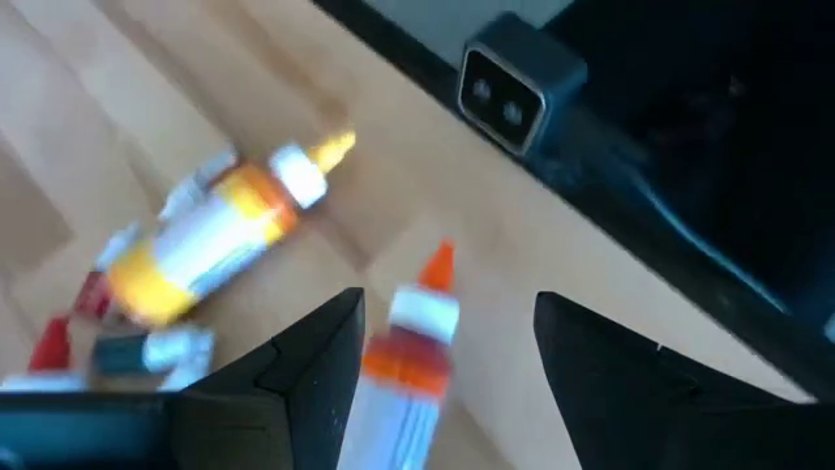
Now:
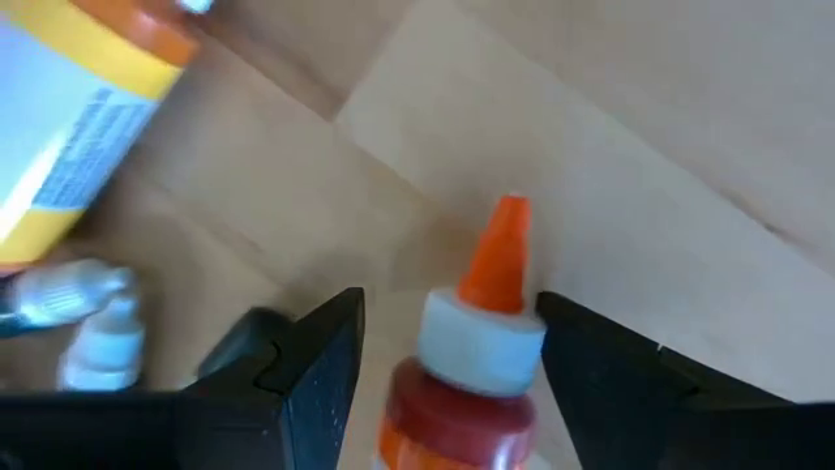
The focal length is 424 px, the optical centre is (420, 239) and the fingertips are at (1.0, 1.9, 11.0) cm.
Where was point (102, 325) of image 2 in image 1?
[186, 371]
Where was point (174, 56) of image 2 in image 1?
[284, 226]
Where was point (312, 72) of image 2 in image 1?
[355, 245]
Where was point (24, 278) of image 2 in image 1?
[149, 337]
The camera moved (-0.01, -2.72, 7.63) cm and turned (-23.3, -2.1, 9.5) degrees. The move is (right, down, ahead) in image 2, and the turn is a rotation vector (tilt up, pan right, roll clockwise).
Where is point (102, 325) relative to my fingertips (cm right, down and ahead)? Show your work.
In image 1: (186, 371)
Lens distortion: small
Corrected for the turn = (186, 371) rotated by (23.3, 2.1, -9.5) degrees = (227, 227)
Shift in x = 227 - 102 = 125 px
Pixels from centre = 227 - 420 = -193 px
Depth = (focal length * move right - pixels from centre * move ahead) / shift = (424 * (-0.01) - (-193) * 7.63) / 125 = (-4.24 - (-1472.59)) / 125 = 1468.35 / 125 = 11.7 cm
Right of the camera = (x - centre x) * depth / focal length = (102 - 420) * 11.7 / 424 = -8.8 cm
Down from the camera = (y - centre y) * depth / focal length = (325 - 239) * 11.7 / 424 = 2.4 cm
From the fingertips = (right, down, depth) - fingertips = (-8.8, 2.4, 11.7) - (1.0, 1.9, 11.0) = (-9.8, 0.5, 0.7) cm
Between the fingers? no
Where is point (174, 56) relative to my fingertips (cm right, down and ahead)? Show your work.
In image 1: (284, 226)
Lens distortion: small
Corrected for the turn = (284, 226) rotated by (23.3, 2.1, -9.5) degrees = (274, 68)
Shift in x = 274 - 174 = 100 px
Pixels from centre = 274 - 420 = -146 px
Depth = (focal length * move right - pixels from centre * move ahead) / shift = (424 * (-0.01) - (-146) * 7.63) / 100 = (-4.24 - (-1113.98)) / 100 = 1109.74 / 100 = 11.1 cm
Right of the camera = (x - centre x) * depth / focal length = (174 - 420) * 11.1 / 424 = -6.4 cm
Down from the camera = (y - centre y) * depth / focal length = (56 - 239) * 11.1 / 424 = -4.8 cm
From the fingertips = (right, down, depth) - fingertips = (-6.4, -4.8, 11.1) - (1.0, 1.9, 11.0) = (-7.4, -6.7, 0.1) cm
Between the fingers? no
